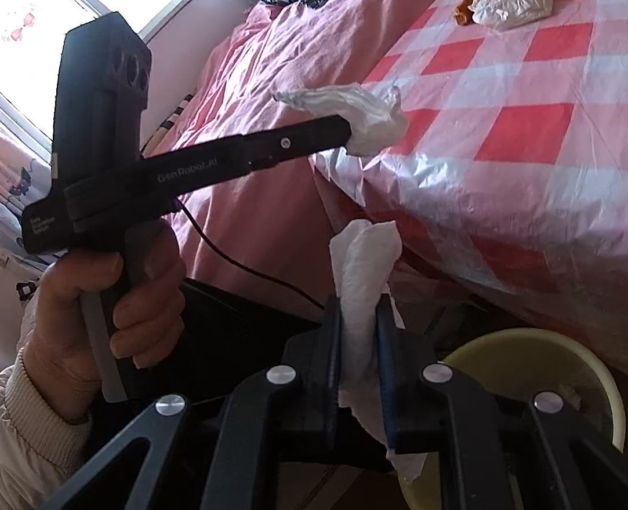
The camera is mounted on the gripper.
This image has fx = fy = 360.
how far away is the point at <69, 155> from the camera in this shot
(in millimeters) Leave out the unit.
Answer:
131
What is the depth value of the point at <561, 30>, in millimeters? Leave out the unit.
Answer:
192
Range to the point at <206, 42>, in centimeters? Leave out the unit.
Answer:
137.7
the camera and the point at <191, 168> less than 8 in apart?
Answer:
Yes
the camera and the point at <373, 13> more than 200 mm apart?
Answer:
Yes
